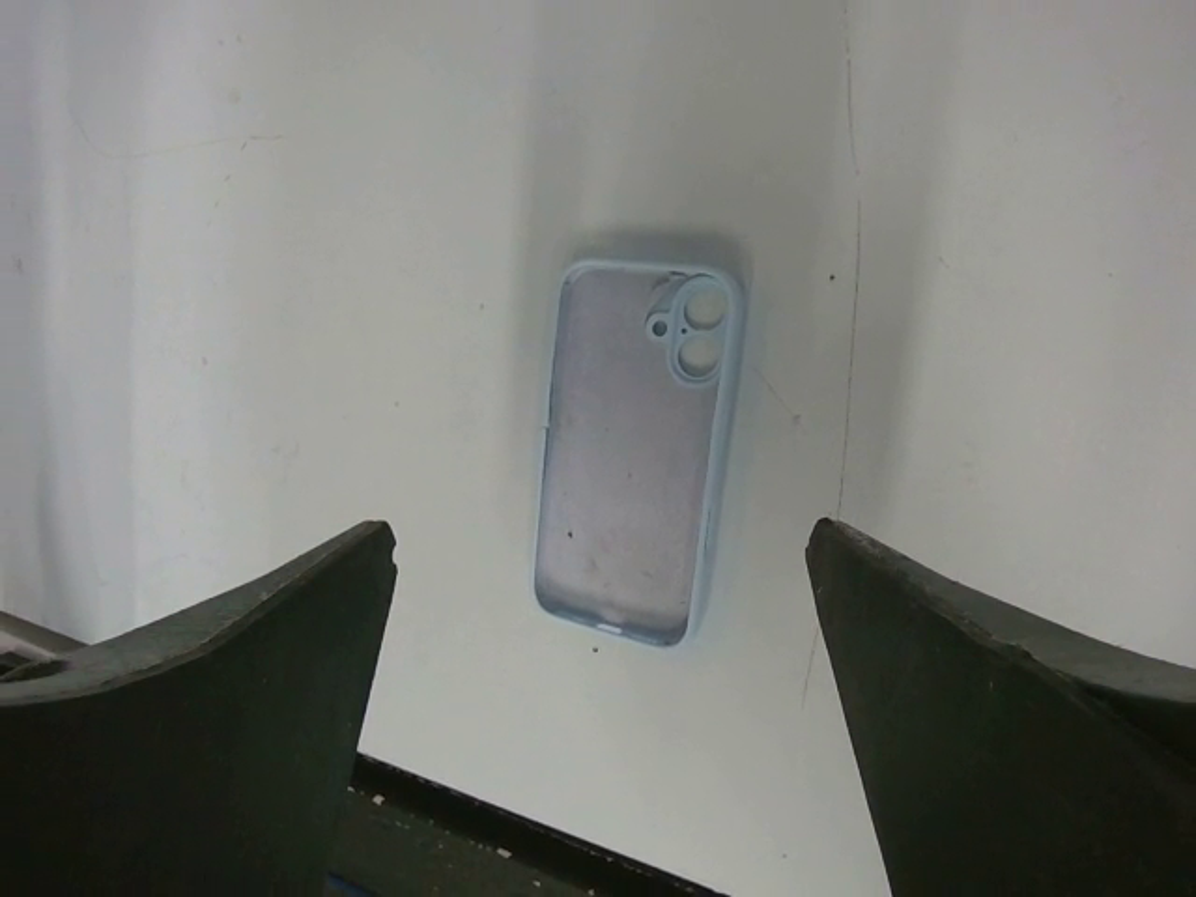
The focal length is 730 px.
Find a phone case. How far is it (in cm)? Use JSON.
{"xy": [649, 335], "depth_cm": 28.9}
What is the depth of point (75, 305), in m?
0.435
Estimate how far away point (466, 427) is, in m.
0.330
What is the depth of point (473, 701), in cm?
34.8
